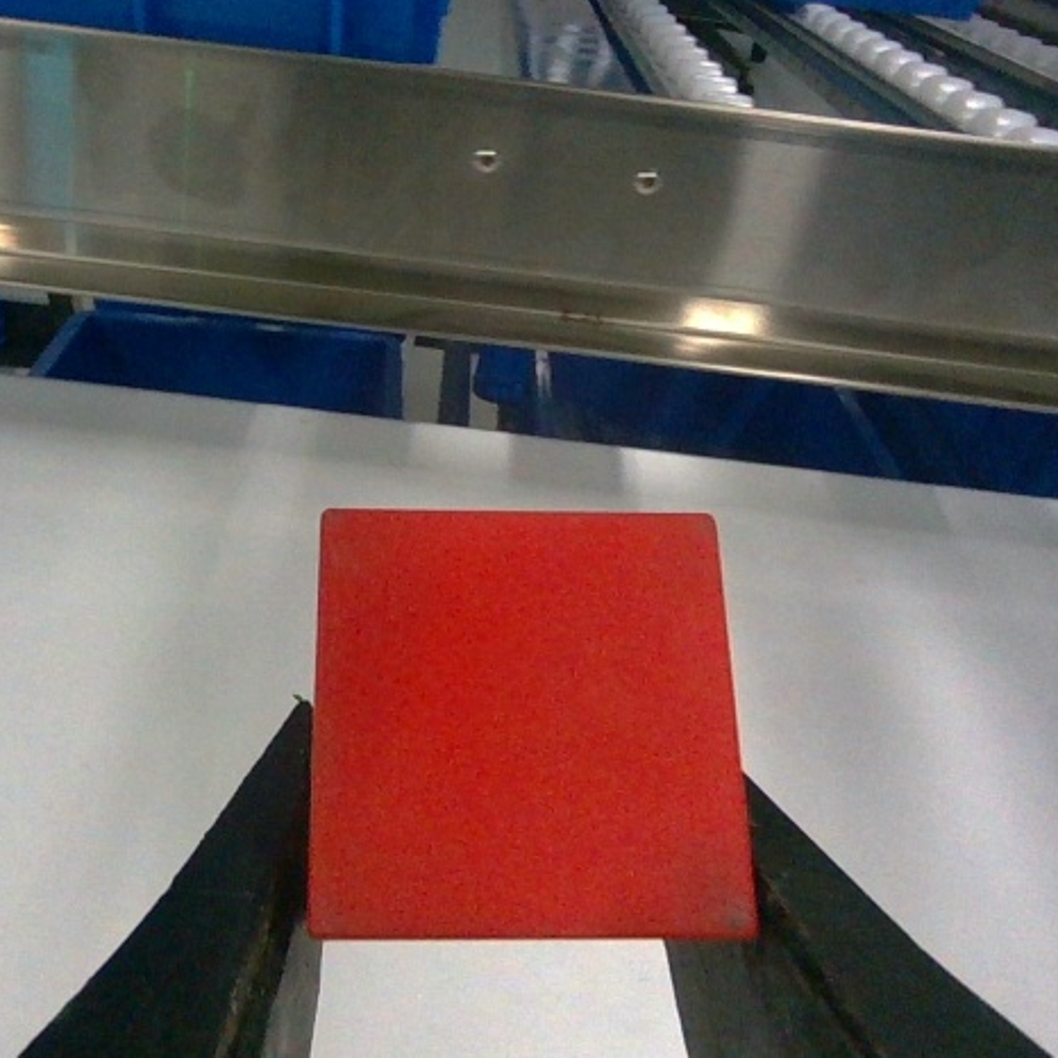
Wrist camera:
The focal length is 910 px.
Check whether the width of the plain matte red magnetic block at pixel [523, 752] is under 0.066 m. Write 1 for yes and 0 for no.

1

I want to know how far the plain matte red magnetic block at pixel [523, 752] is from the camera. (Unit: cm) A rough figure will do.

7

